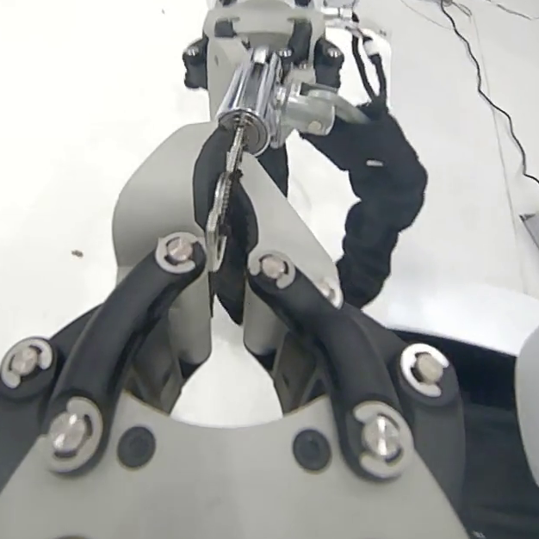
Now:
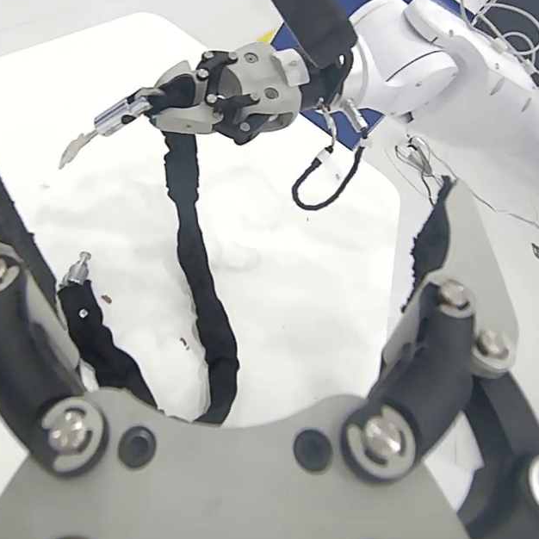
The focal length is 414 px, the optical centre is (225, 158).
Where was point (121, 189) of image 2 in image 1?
[71, 141]
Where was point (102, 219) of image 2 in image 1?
[57, 177]
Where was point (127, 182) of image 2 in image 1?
[77, 132]
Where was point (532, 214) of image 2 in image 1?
out of view
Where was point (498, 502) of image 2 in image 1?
on the gripper
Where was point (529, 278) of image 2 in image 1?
out of view
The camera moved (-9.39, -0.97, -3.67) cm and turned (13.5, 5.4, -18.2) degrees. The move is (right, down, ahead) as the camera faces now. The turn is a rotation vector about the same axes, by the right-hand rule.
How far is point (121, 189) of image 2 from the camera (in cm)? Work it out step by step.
Same point in image 1: (71, 141)
Lens distortion: small
Corrected for the turn = (71, 141) rotated by (-13.5, -5.4, 18.2) degrees = (23, 183)
Shift in x = 23 - 121 = -98 px
Pixels from centre = 23 - 225 = -202 px
Depth = (focal length × move right - pixels from centre × move ahead) / shift = (414 × (-9.39) - (-202) × (-3.67)) / (-98) = (-3887.46 - 741.34) / (-98) = -4628.8 / (-98) = 47.2 cm
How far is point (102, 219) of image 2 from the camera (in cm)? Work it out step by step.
Same point in image 1: (57, 177)
Lens distortion: small
Corrected for the turn = (57, 177) rotated by (-13.5, -5.4, 18.2) degrees = (-8, 214)
Shift in x = -8 - 102 = -110 px
Pixels from centre = -8 - 225 = -233 px
Depth = (focal length × move right - pixels from centre × move ahead) / shift = (414 × (-9.39) - (-233) × (-3.67)) / (-110) = (-3887.46 - 855.11) / (-110) = -4742.57 / (-110) = 43.1 cm
